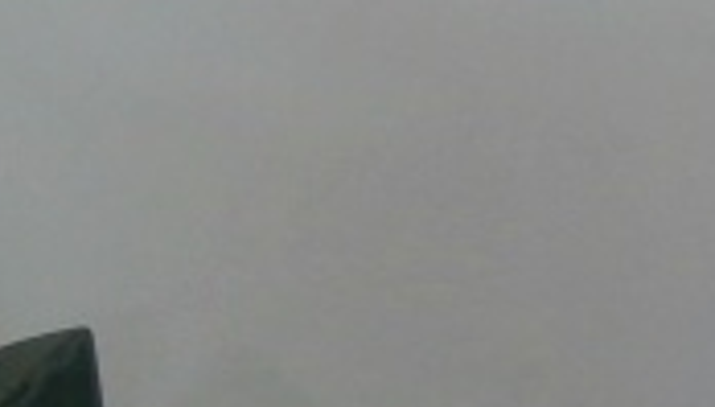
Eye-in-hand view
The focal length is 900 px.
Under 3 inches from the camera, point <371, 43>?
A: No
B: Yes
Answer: A
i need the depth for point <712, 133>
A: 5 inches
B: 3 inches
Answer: A
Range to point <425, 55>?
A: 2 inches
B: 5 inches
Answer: B
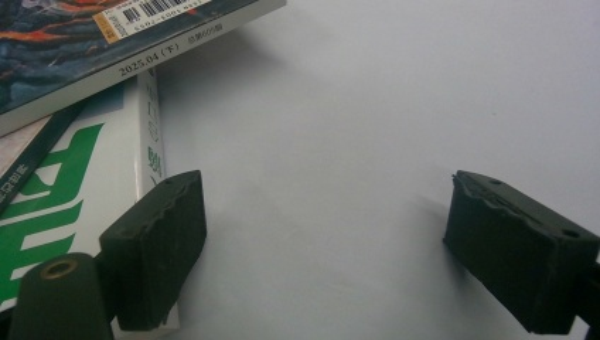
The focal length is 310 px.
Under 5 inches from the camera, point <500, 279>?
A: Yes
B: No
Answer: A
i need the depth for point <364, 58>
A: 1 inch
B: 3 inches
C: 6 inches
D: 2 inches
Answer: C
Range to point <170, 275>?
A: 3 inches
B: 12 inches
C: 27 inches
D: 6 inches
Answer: A
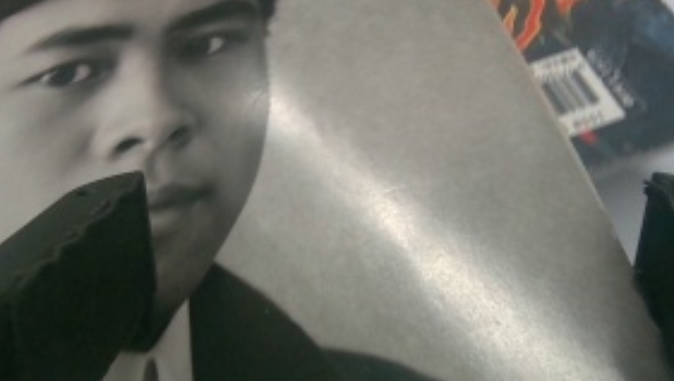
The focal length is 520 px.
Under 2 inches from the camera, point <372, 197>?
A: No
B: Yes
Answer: A
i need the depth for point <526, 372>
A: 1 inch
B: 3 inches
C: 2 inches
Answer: B
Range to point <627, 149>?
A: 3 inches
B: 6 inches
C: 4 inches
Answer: C
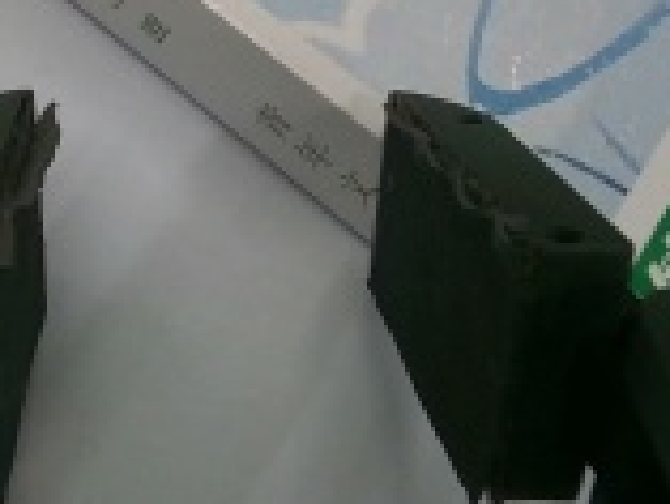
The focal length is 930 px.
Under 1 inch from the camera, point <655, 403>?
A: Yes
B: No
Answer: B
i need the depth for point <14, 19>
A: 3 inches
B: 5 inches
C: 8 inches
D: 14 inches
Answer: B
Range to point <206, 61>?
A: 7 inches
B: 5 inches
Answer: B
